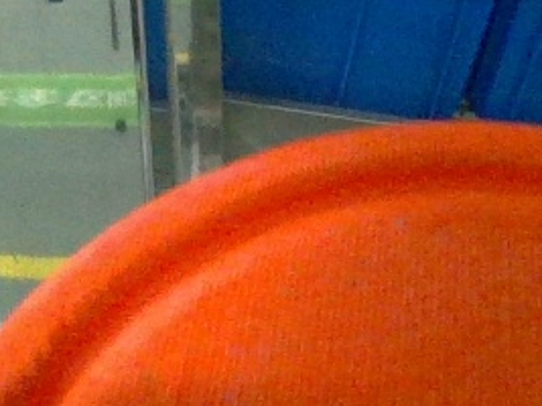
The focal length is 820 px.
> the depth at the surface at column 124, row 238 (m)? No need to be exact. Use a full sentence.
Looking through the camera, the surface at column 124, row 238 is about 0.10 meters away.
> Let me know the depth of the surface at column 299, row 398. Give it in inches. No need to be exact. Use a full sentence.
The estimated depth of the surface at column 299, row 398 from the camera is 3 inches.
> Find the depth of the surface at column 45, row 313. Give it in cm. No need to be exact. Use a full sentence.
The surface at column 45, row 313 is at a depth of 9 centimeters.
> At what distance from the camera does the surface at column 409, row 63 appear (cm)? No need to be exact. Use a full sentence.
Measured from the camera, the surface at column 409, row 63 is 85 centimeters away.
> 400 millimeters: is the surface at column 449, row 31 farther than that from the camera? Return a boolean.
True
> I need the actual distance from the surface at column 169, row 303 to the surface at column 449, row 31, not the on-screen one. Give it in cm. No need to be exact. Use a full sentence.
The 3D distance between the surface at column 169, row 303 and the surface at column 449, row 31 comes to 79 centimeters.
